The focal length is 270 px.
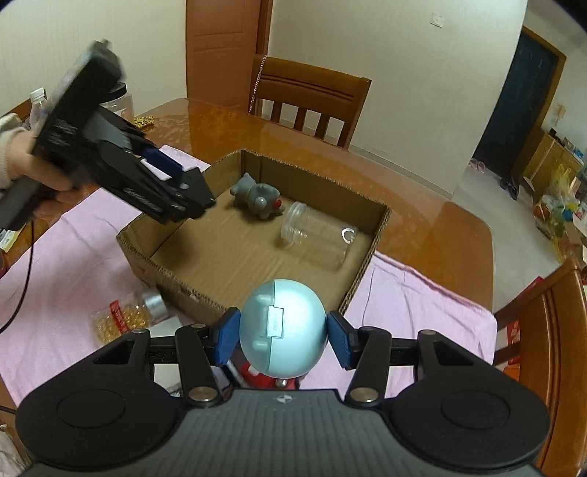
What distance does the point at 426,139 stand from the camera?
1.66 metres

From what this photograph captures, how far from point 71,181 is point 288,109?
2.22 metres

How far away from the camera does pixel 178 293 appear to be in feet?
0.85

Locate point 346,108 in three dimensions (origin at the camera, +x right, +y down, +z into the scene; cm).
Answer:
(18.6, -42.9, 72.4)

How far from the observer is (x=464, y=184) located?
2117mm

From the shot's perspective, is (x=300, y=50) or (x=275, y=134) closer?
(x=275, y=134)

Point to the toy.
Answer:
(257, 196)

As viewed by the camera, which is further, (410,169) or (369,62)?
(410,169)

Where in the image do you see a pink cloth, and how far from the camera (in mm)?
(422, 308), 333 mm

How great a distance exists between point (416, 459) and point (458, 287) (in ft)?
1.38

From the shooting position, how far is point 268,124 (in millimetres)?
634

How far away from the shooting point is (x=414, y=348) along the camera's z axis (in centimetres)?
8.6

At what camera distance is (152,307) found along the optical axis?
0.862ft

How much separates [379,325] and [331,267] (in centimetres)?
9.6

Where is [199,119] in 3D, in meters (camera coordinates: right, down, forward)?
(-0.219, -0.345, 0.626)

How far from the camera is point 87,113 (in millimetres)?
145

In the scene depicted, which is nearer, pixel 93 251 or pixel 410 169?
pixel 93 251

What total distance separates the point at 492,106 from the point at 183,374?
6.753 ft

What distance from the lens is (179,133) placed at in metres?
0.57

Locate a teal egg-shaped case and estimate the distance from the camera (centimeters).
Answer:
(283, 327), 12.0 centimeters
